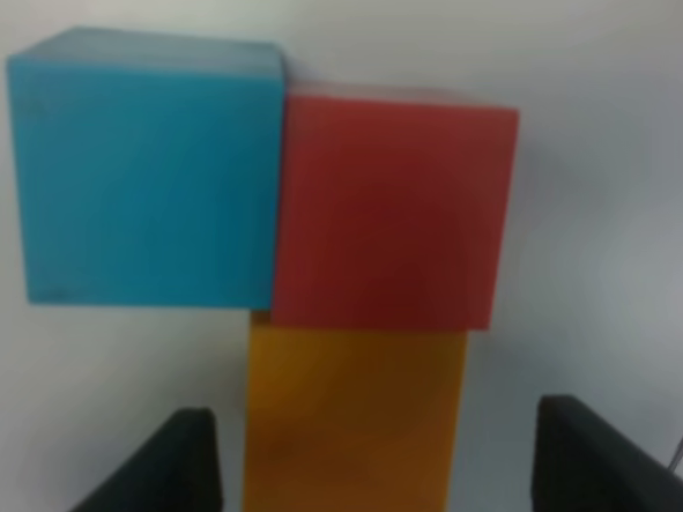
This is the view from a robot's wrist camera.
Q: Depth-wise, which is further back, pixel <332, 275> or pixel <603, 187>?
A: Pixel <603, 187>.
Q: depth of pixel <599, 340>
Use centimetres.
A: 18.1 cm.
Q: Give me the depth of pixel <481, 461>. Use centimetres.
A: 18.7 cm.
